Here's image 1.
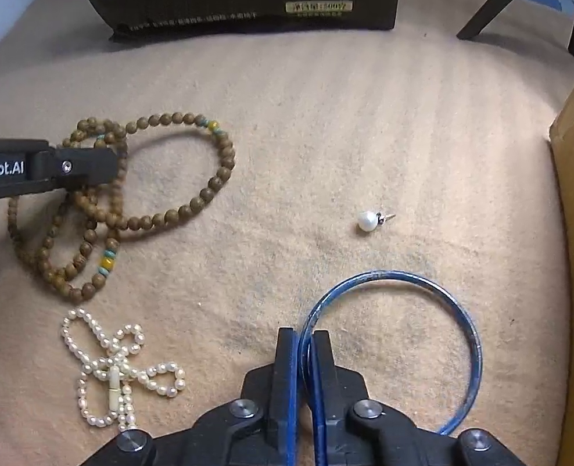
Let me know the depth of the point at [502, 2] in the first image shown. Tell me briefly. 7.5 inches.
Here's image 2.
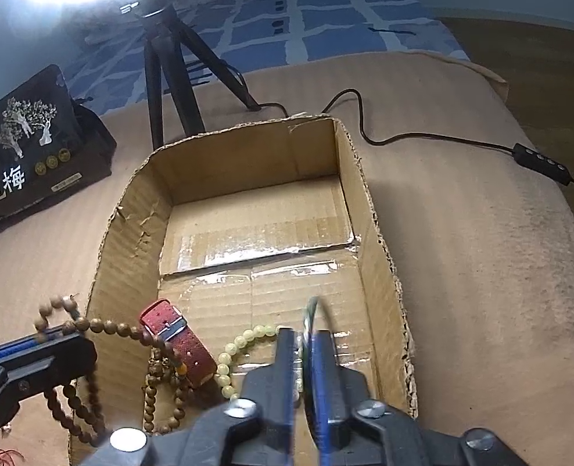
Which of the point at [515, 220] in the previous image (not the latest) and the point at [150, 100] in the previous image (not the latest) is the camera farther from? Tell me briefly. The point at [150, 100] in the previous image (not the latest), it's more distant.
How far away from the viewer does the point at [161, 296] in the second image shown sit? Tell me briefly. 10.5 inches.
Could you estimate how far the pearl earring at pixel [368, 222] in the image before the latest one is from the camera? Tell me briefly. 5.9 inches, roughly.
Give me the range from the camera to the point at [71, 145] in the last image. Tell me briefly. Somewhere near 13.9 inches.
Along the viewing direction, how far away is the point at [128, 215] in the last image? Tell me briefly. It's 10.3 inches away.
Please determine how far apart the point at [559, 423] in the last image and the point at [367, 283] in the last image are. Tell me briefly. Best guess: 6.5 inches.
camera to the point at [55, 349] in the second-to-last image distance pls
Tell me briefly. Roughly 5.4 inches.
